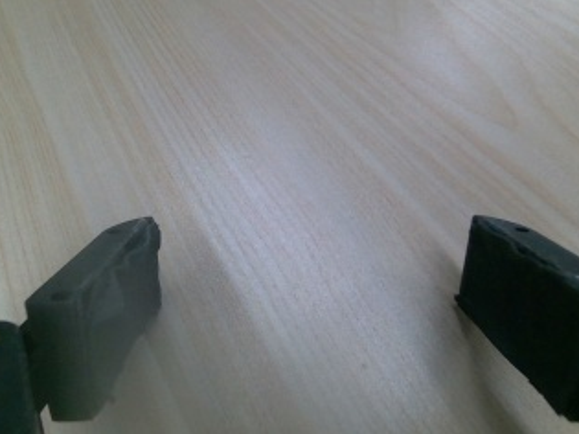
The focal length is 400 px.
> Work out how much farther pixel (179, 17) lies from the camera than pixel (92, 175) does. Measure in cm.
3.8 cm
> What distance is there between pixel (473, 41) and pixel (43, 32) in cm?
16.9 cm
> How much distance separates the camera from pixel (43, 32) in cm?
15.5 cm
